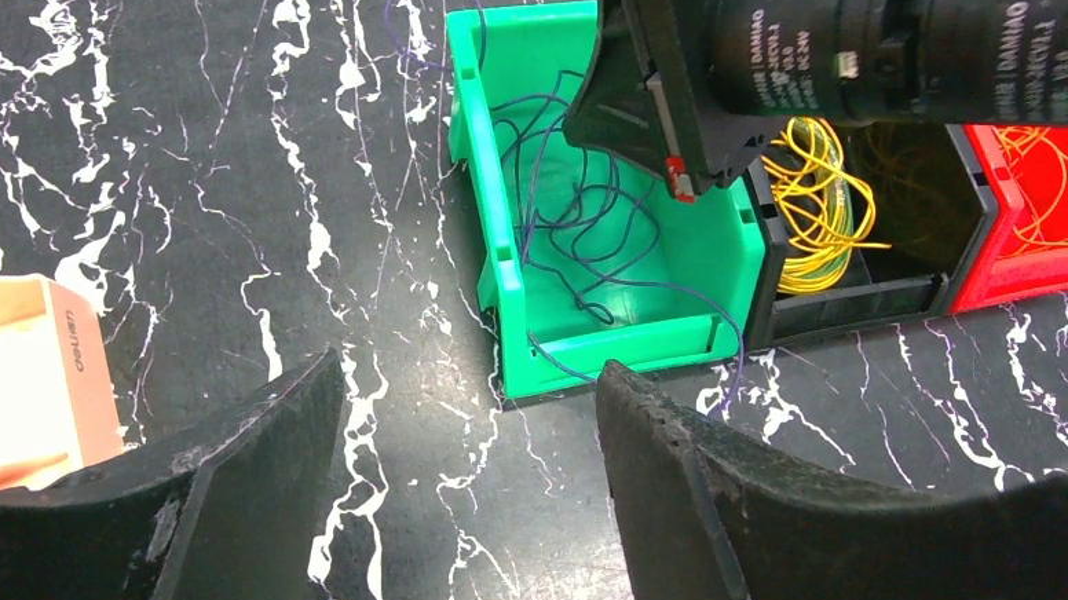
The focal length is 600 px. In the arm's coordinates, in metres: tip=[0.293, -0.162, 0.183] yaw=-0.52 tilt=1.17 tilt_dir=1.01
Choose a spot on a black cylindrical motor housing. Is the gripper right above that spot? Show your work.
Black cylindrical motor housing: at (796, 43)
Where the gripper would land: (441, 423)
Offset right in the image ≈ 0.086 m
Offset up in the image ≈ 0.083 m
Image right, in the arm's axes = (cos(yaw), sin(yaw)) = (cos(-0.52), sin(-0.52)) = (0.868, -0.497)
Image up, in the arm's axes = (-sin(yaw), cos(yaw)) = (0.497, 0.868)
Move = offset right × image right + offset up × image up = 0.086 × (0.868, -0.497) + 0.083 × (0.497, 0.868) = (0.116, 0.029) m
Goal = tip + move = (0.293, -0.162) + (0.116, 0.029) = (0.409, -0.133) m
Distance to move = √(0.116² + 0.029²) = 0.120 m
Lined up (within 0.02 m)? 0.120 ≥ 0.02, so no
